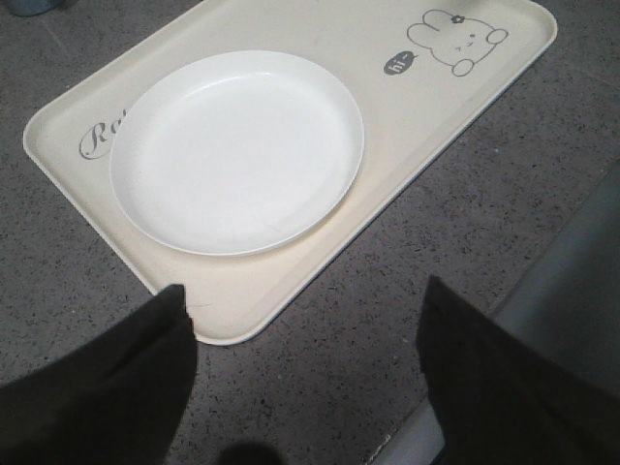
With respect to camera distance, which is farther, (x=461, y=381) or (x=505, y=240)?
(x=505, y=240)

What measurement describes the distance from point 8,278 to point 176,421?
11.52 inches

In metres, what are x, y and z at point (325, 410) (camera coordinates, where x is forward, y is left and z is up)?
(0.265, -0.008, -0.110)

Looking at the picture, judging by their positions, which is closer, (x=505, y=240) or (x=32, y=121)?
(x=505, y=240)

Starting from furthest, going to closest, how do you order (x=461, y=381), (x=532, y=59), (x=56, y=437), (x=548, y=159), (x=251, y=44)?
(x=251, y=44) → (x=532, y=59) → (x=548, y=159) → (x=461, y=381) → (x=56, y=437)

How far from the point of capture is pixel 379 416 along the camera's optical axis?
261 millimetres

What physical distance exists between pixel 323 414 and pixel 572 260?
0.584ft

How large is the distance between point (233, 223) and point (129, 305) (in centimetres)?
8.6

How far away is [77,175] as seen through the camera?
1.205ft

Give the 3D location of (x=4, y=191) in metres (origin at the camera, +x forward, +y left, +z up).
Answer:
(0.369, 0.236, 0.015)

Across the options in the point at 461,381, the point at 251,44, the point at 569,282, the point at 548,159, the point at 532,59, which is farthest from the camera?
the point at 251,44

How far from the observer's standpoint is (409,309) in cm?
28.9

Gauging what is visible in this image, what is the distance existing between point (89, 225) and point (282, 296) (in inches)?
6.14

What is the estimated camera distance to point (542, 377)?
75 mm

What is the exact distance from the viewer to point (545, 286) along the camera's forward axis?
0.29 metres

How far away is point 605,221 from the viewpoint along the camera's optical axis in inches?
12.09

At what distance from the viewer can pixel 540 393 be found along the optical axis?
7.1 cm

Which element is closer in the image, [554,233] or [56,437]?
[56,437]

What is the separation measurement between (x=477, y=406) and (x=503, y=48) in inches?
14.65

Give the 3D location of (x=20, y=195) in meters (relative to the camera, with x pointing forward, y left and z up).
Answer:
(0.366, 0.221, 0.012)

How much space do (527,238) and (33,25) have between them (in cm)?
49.2

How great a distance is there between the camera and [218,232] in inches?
12.92

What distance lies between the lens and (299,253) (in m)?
0.32
